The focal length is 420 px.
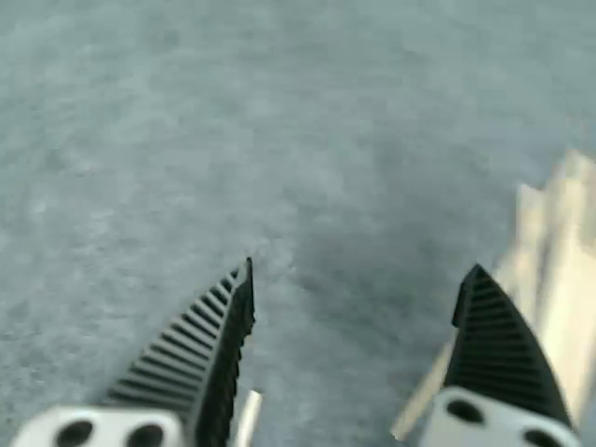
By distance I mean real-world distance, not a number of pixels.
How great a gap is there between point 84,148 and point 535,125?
0.234 m

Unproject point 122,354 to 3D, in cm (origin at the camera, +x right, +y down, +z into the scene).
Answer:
(-8.5, 6.3, 20.5)

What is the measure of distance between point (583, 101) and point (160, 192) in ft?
0.775

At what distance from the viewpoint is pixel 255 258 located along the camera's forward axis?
0.212 metres

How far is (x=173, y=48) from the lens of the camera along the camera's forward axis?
199 mm

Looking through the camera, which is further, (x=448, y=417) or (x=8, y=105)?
(x=8, y=105)

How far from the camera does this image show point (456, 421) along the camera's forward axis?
0.226 ft

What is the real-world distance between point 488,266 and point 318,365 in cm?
10.9

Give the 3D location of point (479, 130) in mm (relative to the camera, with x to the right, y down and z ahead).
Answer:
(98, -51, 228)

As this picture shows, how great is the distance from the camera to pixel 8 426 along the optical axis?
20.0 cm

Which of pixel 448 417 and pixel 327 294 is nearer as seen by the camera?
pixel 448 417

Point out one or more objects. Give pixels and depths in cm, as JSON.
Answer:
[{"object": "grey tabletop", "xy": [185, 140], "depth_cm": 20.3}]

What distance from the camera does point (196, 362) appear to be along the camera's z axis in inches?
3.48

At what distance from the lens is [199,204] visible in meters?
0.206

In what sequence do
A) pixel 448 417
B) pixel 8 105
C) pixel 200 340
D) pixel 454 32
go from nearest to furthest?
pixel 448 417 → pixel 200 340 → pixel 8 105 → pixel 454 32

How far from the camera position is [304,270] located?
0.711ft

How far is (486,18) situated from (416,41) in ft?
0.137

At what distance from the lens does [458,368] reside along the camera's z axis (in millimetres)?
85
